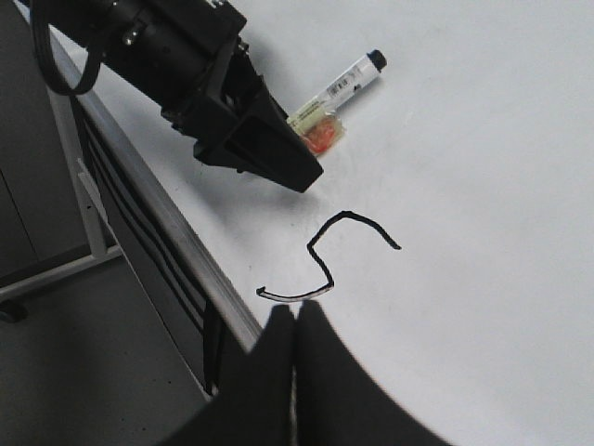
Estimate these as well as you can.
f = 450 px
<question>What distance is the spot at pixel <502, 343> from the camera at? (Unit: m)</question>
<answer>0.248 meters</answer>
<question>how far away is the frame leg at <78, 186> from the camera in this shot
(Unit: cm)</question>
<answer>104.1 centimeters</answer>
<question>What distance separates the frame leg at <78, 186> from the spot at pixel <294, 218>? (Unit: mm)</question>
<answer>869 millimeters</answer>
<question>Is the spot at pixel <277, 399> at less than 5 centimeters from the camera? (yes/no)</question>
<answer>No</answer>
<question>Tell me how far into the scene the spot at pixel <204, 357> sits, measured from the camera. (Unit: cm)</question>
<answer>55.5 centimeters</answer>
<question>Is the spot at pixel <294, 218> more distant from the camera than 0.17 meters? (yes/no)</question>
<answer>Yes</answer>
